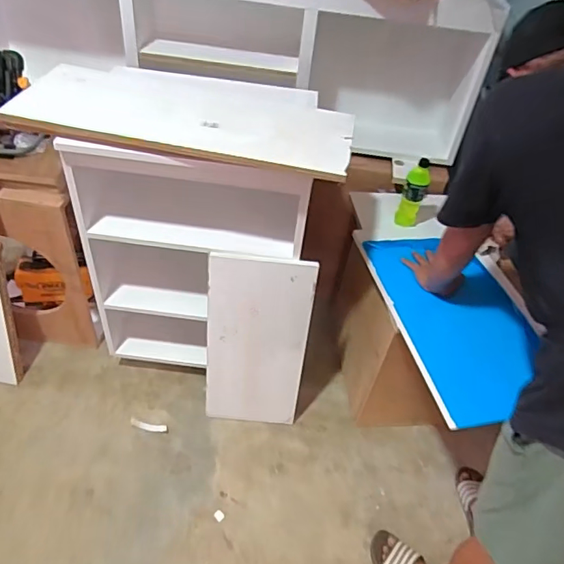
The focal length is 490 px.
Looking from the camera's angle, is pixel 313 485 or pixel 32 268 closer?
pixel 313 485

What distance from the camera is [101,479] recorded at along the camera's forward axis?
1.480 metres

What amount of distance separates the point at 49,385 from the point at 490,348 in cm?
139.6

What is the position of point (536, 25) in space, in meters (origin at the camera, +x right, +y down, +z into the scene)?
(0.455, -0.458, 0.874)

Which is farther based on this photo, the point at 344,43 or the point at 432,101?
the point at 432,101

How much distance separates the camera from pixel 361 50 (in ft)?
4.992

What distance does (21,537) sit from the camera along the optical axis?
134.5 cm

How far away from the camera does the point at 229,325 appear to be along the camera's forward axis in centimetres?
140.3

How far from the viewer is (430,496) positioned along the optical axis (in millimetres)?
1519

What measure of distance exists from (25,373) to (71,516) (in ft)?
1.789

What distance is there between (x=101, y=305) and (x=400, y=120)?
1.183m

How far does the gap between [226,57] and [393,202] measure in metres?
0.693

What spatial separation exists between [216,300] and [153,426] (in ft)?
1.760

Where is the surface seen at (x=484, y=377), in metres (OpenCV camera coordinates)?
(0.467, 0.220, 1.130)

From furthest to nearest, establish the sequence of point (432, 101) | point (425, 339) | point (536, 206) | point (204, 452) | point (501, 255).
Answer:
point (432, 101) > point (204, 452) > point (501, 255) > point (425, 339) > point (536, 206)

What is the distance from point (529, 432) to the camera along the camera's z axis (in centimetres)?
81.1

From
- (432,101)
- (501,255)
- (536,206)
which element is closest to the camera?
(536,206)

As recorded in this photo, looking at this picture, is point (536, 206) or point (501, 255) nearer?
point (536, 206)

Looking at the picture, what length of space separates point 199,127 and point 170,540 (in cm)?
111.0

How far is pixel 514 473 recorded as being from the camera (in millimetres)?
876

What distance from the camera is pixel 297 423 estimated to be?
1670mm

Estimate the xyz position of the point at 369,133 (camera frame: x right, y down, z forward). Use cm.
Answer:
(31.4, -53.0, 175.1)

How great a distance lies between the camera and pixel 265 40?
163.7 cm
